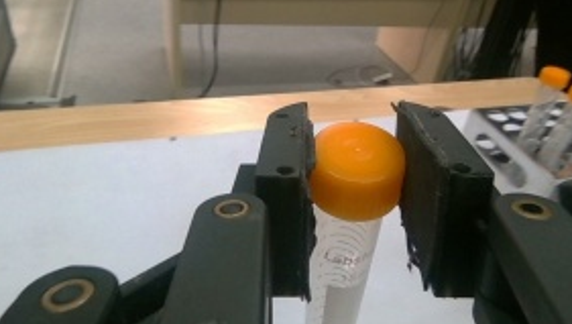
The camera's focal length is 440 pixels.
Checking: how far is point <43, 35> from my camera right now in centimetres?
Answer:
213.5 cm
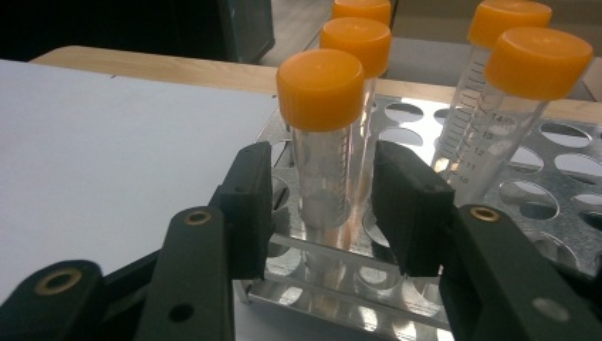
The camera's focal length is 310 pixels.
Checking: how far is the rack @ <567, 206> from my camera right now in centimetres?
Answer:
10.8 cm
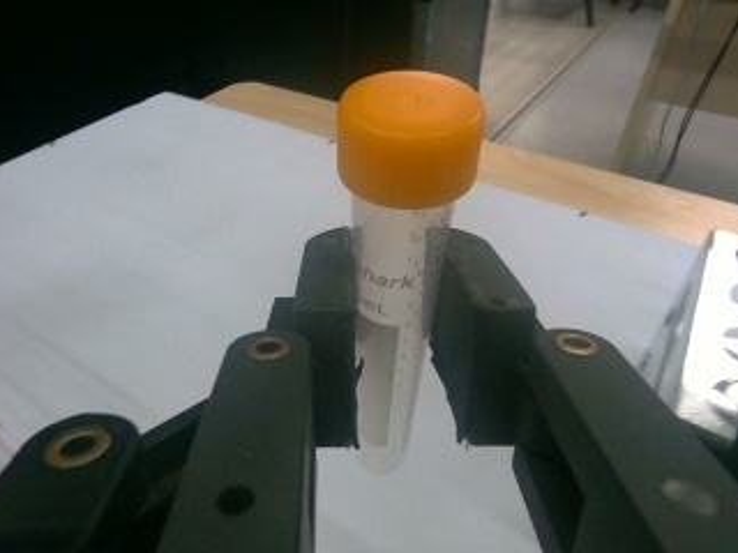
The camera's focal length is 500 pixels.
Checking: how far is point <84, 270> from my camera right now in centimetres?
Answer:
29.2 cm
